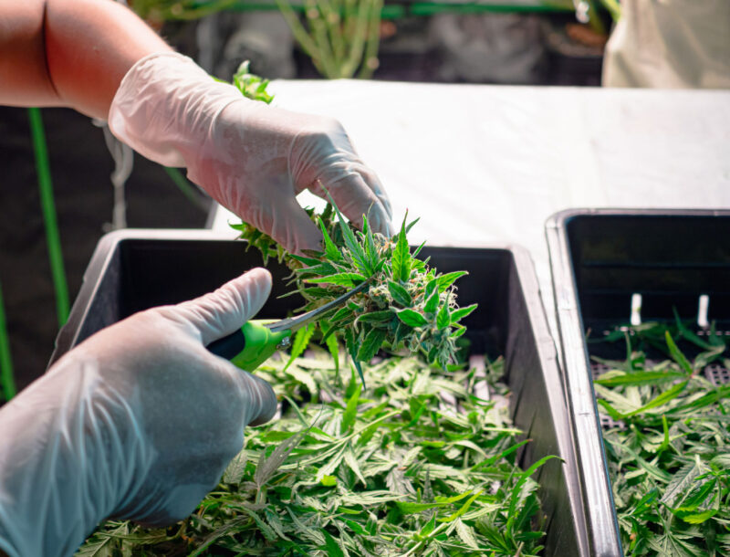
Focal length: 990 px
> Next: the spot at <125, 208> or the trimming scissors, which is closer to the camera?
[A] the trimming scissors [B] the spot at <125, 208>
A
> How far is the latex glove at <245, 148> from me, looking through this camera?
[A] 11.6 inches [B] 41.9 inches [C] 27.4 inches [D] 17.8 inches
C
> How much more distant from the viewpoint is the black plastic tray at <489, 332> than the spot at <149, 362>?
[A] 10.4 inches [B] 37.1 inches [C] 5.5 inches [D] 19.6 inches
A
